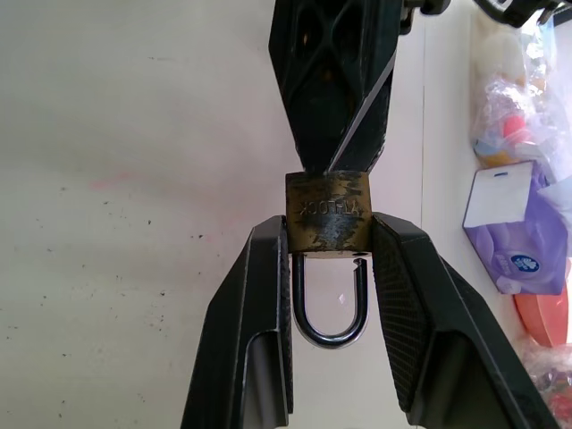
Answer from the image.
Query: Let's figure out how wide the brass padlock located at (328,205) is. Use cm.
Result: It's about 2.2 centimetres across.
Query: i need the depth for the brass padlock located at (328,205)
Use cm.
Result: Estimated at 9.4 centimetres.
